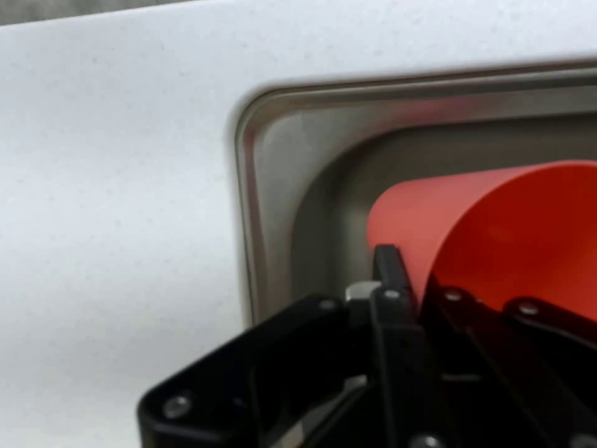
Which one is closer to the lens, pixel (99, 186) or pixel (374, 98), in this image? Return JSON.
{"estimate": "pixel (374, 98)"}
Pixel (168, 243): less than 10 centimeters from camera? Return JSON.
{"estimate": false}
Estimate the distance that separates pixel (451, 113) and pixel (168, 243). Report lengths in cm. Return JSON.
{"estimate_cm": 22.3}
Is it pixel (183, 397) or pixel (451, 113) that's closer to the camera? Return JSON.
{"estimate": "pixel (183, 397)"}
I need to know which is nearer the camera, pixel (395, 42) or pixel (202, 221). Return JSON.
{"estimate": "pixel (395, 42)"}
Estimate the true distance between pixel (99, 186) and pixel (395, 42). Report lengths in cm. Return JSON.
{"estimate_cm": 24.0}
